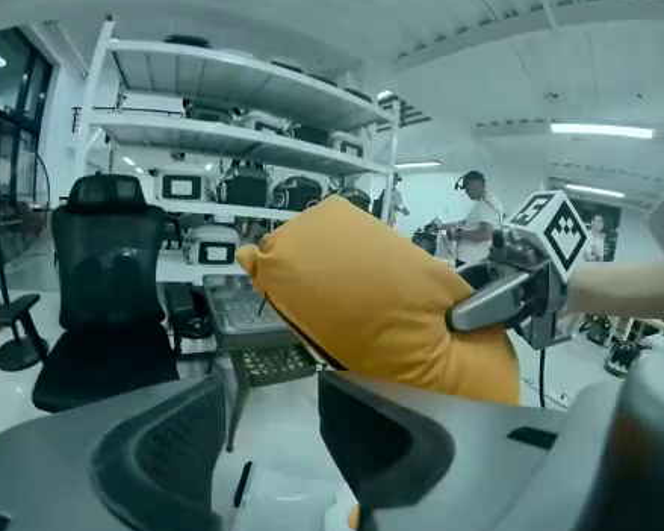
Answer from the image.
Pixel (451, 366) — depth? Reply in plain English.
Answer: Looking through the camera, pixel (451, 366) is about 200 mm away.
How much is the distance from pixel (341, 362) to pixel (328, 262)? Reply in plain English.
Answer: Between pixel (341, 362) and pixel (328, 262), the distance is 94 mm.
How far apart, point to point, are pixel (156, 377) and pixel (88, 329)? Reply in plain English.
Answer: Straight-line distance, pixel (156, 377) to pixel (88, 329): 454 mm.
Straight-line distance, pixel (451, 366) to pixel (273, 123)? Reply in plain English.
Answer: Going straight from pixel (451, 366) to pixel (273, 123) covers 1593 mm.
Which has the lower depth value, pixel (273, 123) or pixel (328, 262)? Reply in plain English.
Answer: In the comparison between pixel (273, 123) and pixel (328, 262), the closer to the camera is pixel (328, 262).
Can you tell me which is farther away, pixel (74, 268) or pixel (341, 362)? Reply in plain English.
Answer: In this photo, of pixel (74, 268) and pixel (341, 362), the more distant one is pixel (74, 268).
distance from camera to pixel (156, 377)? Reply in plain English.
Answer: The distance from the camera to pixel (156, 377) comes out to 548 mm.
